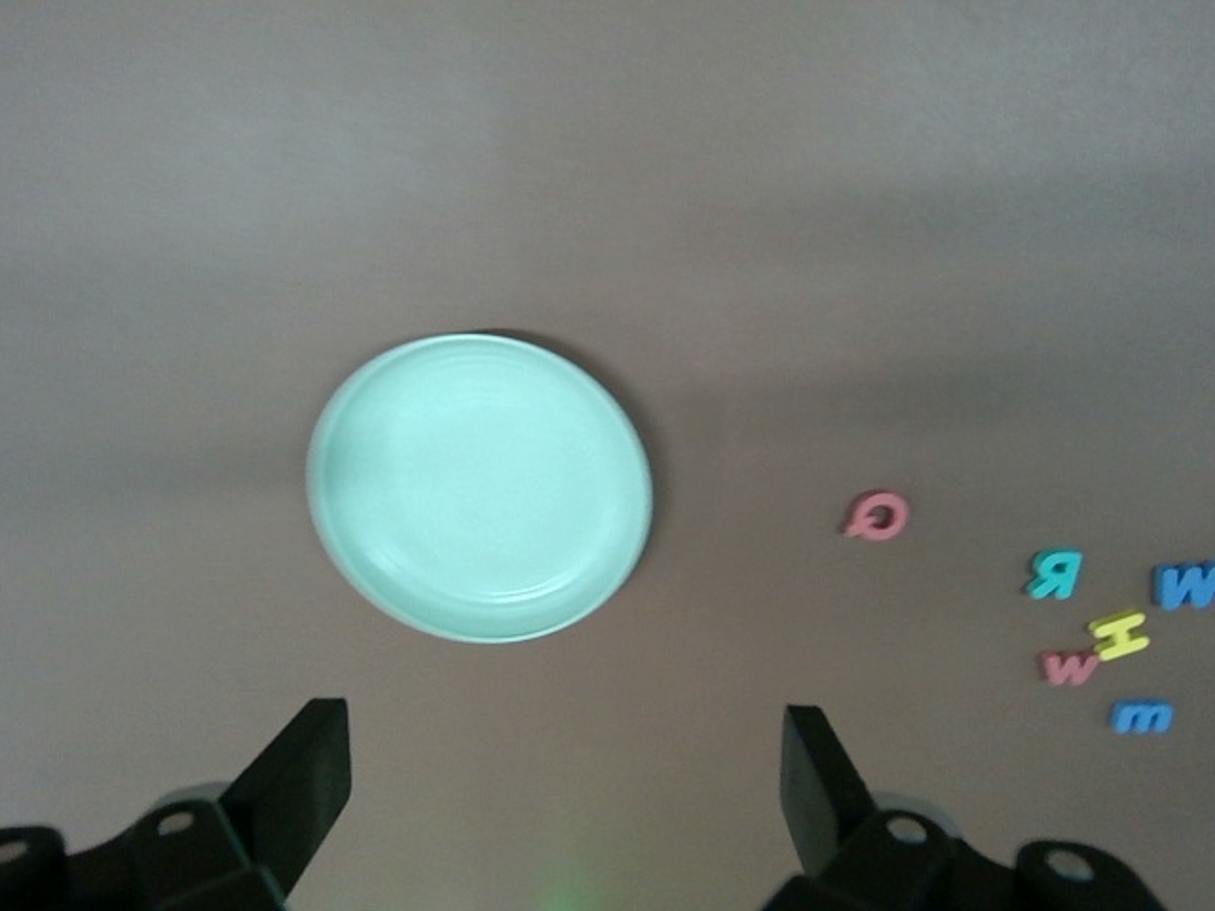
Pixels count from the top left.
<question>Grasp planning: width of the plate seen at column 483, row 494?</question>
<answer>20 cm</answer>
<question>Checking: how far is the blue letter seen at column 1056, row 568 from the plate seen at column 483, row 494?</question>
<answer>38 cm</answer>
